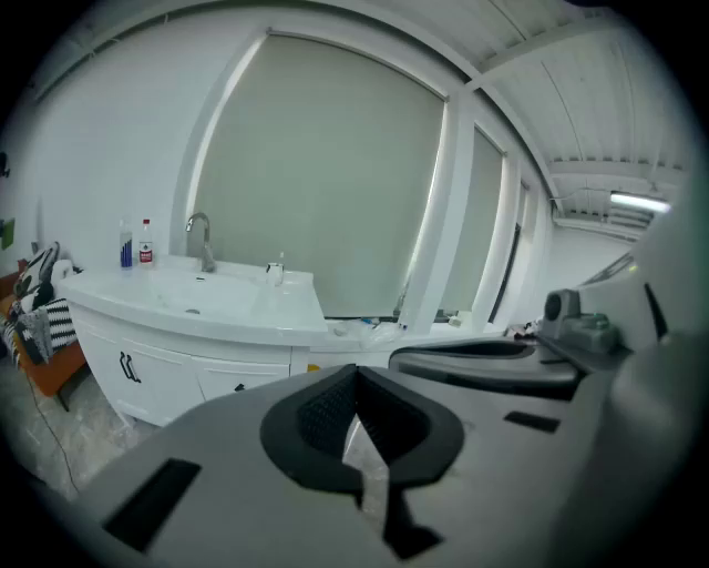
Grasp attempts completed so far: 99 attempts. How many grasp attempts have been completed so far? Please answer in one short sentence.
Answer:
So far, 99 grasp attempts have been completed.
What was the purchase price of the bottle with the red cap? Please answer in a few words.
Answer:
Cannot tell from the photo.
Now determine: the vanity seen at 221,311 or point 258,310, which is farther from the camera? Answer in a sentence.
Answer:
The farther one is the vanity seen at 221,311.
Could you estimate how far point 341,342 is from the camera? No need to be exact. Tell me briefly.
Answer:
Looks like 106 cm.
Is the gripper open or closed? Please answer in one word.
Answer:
Closed
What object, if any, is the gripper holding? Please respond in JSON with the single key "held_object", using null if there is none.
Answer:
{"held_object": null}
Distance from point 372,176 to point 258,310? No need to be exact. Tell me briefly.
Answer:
Somewhere around 106 cm.
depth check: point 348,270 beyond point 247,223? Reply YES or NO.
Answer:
YES.
